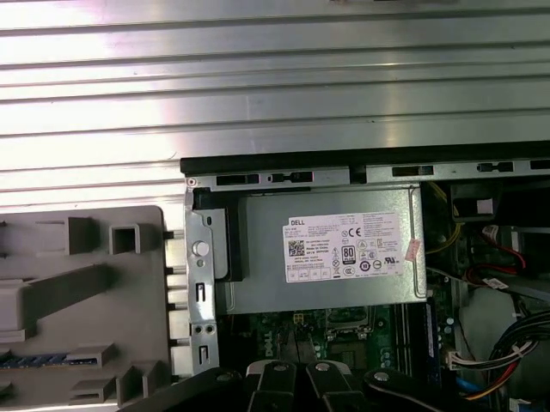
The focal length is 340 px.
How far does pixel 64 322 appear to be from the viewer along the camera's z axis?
36.6 centimetres

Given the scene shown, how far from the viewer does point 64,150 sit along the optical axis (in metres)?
0.38

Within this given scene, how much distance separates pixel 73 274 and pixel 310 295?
0.23 meters

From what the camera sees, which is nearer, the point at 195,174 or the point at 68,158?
the point at 195,174

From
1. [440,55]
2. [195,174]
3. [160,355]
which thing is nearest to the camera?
[195,174]

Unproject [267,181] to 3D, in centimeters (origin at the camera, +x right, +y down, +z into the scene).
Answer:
(-0.5, -1.8, 21.4)

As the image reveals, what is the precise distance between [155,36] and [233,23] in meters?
0.09

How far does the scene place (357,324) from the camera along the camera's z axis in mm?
358

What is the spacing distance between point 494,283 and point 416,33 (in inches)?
11.44

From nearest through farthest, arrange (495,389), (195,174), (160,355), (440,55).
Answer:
1. (195,174)
2. (495,389)
3. (160,355)
4. (440,55)

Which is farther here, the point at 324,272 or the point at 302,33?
the point at 302,33

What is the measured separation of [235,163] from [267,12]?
0.27 m

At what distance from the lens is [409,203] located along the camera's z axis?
0.23 meters

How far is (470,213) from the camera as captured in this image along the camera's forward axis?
0.765ft

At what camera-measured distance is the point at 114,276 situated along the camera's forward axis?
0.37 meters

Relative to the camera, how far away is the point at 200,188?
0.698ft

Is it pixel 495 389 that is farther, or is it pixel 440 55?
pixel 440 55

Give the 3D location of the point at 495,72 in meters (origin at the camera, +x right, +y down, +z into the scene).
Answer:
(0.258, -0.162, 0.394)

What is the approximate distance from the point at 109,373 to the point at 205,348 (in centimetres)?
23.1

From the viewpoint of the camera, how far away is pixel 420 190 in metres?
0.23

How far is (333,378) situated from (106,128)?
14.88 inches

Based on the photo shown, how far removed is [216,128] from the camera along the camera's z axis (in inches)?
15.13

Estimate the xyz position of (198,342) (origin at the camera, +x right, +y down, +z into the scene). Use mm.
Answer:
(-47, 80, 205)
